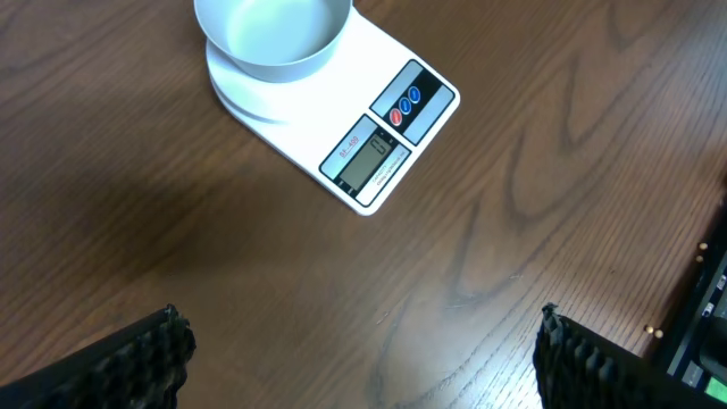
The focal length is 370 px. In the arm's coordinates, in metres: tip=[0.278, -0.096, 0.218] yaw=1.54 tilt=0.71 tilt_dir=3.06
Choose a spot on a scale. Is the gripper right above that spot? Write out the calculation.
Scale: pixel (352, 119)
Spot straight below the gripper: (352, 310)
Error right in the picture ≈ -0.003 m
Error up in the picture ≈ 0.165 m
Picture right, in the arm's axes = (cos(yaw), sin(yaw)) = (cos(1.54), sin(1.54)) = (0.031, 1.000)
Picture up, in the arm's axes = (-sin(yaw), cos(yaw)) = (-1.000, 0.031)
Move = error right × picture right + error up × picture up = -0.003 × (0.031, 1.000) + 0.165 × (-1.000, 0.031) = (-0.165, 0.002) m
New position = tip + move = (0.278, -0.096) + (-0.165, 0.002) = (0.113, -0.094) m
Distance to move = √((-0.165)² + 0.002²) = 0.165 m
Lined up (within 0.02 m)? 0.165 ≥ 0.02, so no
